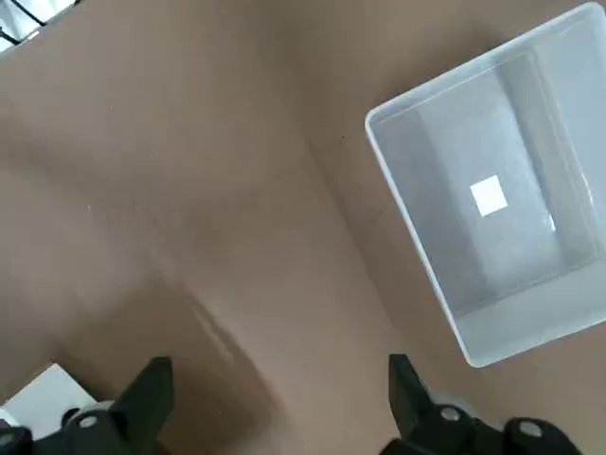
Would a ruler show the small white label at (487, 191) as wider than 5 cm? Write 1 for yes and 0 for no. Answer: 0
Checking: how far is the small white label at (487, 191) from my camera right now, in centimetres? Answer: 48 cm
